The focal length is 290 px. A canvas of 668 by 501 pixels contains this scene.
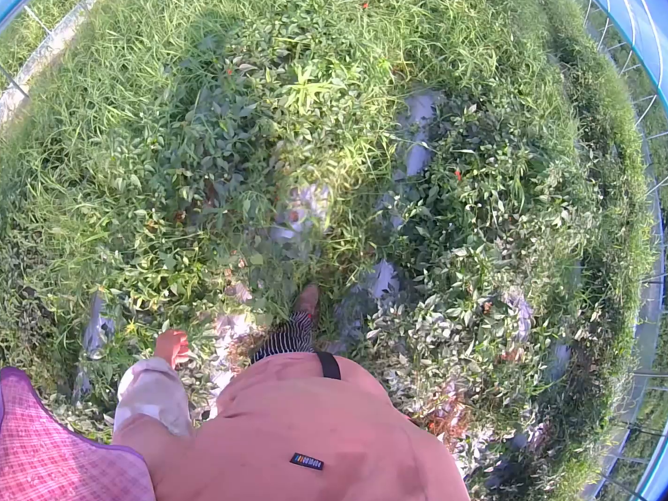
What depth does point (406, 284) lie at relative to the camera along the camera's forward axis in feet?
4.094

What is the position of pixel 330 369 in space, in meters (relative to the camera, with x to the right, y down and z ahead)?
(-0.002, 0.214, 0.484)

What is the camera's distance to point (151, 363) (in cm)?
41.8

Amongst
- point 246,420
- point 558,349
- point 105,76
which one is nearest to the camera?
point 246,420

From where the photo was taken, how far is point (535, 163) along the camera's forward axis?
1.075m

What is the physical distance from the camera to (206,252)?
0.992m

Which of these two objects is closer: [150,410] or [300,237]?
[150,410]

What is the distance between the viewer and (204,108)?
108.4 cm

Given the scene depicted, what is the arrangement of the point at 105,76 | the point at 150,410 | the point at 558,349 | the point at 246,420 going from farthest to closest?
the point at 558,349, the point at 105,76, the point at 150,410, the point at 246,420

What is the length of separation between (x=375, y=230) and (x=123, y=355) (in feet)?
3.798

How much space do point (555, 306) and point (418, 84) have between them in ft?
5.428

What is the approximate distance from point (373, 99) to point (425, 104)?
342mm

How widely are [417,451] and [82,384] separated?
1301 millimetres

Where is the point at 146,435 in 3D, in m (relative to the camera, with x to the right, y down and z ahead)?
(-0.180, 0.190, 0.196)

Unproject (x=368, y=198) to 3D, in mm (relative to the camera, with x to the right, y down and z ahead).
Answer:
(165, -248, 1348)

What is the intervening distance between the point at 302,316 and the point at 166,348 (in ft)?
2.369

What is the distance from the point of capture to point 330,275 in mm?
1265

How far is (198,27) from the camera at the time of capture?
1.044m

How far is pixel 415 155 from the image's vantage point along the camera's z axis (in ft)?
4.627

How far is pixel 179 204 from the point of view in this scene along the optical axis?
1013 mm

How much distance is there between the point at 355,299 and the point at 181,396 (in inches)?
36.06
